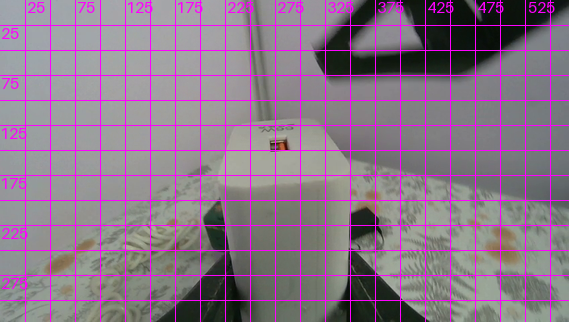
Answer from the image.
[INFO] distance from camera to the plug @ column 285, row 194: 0.055 m
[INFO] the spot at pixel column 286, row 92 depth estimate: 0.753 m
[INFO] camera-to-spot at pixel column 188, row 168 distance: 0.661 m
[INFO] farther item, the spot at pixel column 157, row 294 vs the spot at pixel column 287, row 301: The spot at pixel column 157, row 294
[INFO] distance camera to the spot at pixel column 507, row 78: 0.478 m
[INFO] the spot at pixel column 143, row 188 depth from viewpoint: 0.578 m
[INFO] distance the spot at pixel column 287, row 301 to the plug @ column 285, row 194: 0.028 m
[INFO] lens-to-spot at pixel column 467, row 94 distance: 0.520 m
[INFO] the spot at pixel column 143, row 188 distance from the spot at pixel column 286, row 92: 0.408 m
